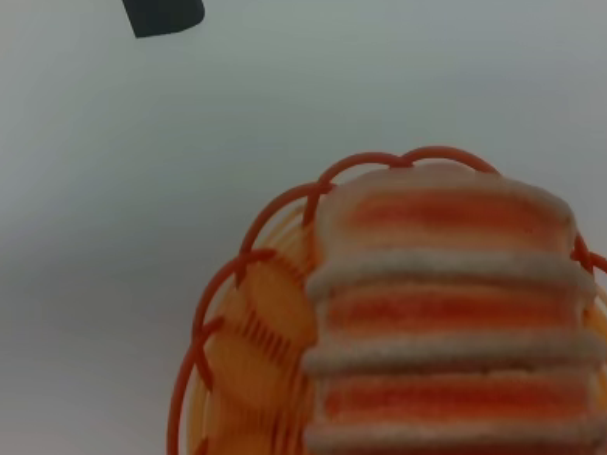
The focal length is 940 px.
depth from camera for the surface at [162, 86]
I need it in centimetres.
33.6 centimetres
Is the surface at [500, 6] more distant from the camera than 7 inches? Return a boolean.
true
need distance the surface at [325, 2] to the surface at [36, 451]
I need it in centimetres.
19.5 centimetres
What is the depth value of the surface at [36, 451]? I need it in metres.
0.276 metres
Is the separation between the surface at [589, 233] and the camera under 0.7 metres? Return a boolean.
true
